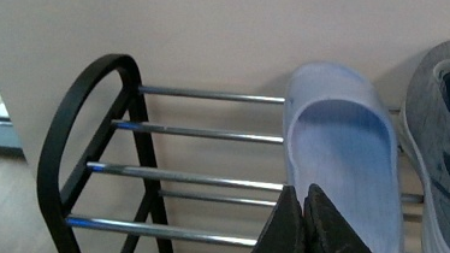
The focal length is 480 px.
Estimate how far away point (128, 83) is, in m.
0.48
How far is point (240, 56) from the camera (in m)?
0.50
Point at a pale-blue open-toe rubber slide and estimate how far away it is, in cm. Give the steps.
Position in the image: (339, 131)
Edge pixels: (287, 175), (397, 166)
Size in the image = sqrt((397 - 287)**2 + (175 - 166)**2) = 110 px
Physical size ~ 8.7 cm
Depth = focal length * physical size / size in the image = 480 * 8.7 / 110 = 38.0 cm
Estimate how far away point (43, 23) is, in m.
0.51
